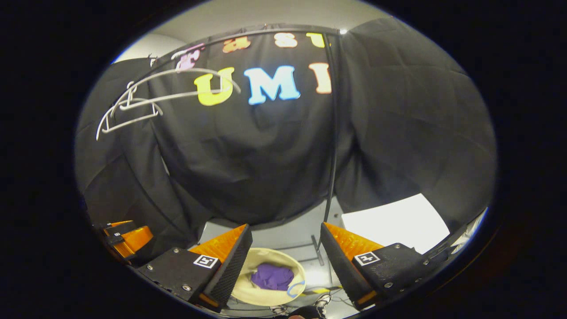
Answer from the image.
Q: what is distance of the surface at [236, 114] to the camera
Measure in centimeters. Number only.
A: 88.5
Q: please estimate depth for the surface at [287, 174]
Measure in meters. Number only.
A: 1.045
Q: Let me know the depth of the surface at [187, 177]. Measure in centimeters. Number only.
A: 92.1
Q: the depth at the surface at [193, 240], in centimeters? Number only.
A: 84.8
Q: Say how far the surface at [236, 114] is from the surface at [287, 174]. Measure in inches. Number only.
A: 24.0
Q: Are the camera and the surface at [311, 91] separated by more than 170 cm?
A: No
